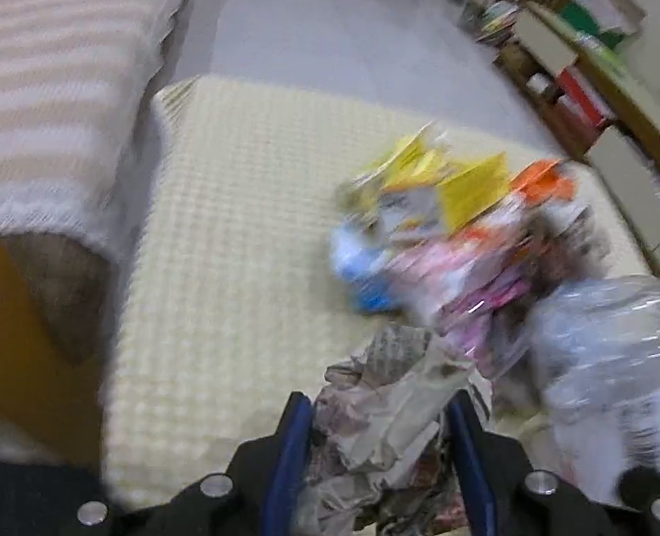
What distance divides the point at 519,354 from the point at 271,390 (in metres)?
0.145

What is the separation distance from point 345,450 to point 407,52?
1931 mm

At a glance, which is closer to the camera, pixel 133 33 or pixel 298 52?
pixel 133 33

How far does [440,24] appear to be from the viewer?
2.154 metres

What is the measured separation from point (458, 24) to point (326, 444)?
274.1cm

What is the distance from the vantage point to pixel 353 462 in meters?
0.097

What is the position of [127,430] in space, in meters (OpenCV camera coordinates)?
(-0.113, 0.086, 0.206)

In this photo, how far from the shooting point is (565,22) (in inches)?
64.01

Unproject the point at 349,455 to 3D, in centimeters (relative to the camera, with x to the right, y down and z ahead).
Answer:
(0.4, 4.6, 9.8)

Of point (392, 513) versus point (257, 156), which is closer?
point (392, 513)

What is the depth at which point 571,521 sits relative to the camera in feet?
0.185

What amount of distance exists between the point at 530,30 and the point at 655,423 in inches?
82.88

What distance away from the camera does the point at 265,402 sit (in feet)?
0.778

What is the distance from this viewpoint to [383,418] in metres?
0.103

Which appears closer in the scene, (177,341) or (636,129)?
(177,341)

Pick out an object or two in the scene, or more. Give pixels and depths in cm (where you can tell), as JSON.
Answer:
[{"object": "yellow striped cloth", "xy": [245, 247], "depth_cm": 30.0}, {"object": "bottle", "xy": [608, 344]}, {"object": "striped sofa", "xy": [49, 65], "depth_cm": 48.7}]

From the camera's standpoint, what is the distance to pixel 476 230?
0.947 feet

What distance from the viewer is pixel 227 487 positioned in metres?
0.076
